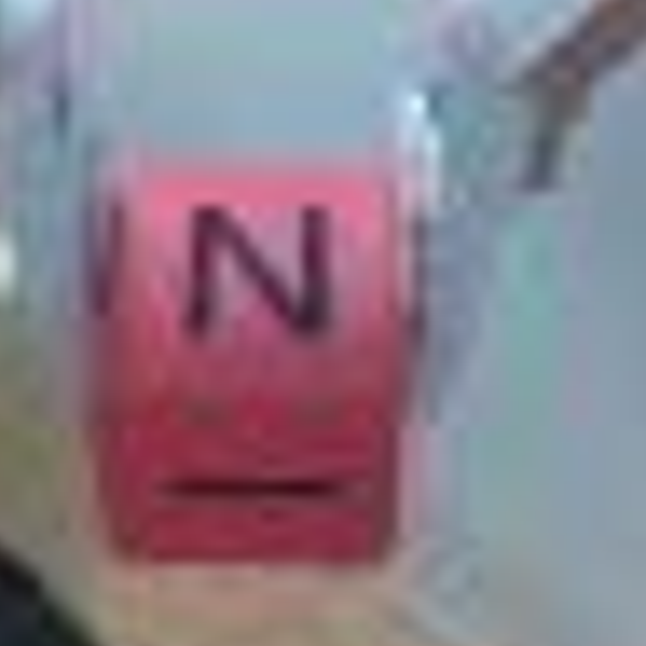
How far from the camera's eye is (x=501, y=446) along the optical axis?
0.381 meters

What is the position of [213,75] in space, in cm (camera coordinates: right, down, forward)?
(-3.0, -6.7, 39.4)

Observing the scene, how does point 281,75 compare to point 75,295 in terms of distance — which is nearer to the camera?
point 75,295

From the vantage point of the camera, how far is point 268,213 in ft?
0.598

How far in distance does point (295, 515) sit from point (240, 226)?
0.125ft

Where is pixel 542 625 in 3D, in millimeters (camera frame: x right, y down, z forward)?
(62, 85, 406)

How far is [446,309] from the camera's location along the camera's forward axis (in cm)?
17.5

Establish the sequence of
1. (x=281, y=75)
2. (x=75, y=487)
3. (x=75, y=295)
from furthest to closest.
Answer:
(x=281, y=75) → (x=75, y=487) → (x=75, y=295)

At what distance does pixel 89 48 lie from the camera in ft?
1.388

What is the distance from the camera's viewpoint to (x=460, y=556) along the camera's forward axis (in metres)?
0.416

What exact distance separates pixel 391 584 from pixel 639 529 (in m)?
0.105

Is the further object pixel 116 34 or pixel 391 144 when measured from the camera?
pixel 116 34

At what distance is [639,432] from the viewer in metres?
0.347

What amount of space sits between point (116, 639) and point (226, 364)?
282 mm

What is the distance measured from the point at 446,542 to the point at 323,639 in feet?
0.176

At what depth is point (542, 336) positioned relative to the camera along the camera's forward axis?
0.353 meters

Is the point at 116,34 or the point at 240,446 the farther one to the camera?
the point at 116,34

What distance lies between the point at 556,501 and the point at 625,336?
6.1 cm

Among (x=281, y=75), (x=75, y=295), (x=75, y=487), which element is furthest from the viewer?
(x=281, y=75)

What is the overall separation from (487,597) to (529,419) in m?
0.072

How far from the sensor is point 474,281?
0.171 meters

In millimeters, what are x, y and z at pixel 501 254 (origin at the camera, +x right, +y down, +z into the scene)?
(43, -17, 350)

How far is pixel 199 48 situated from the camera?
0.391 m
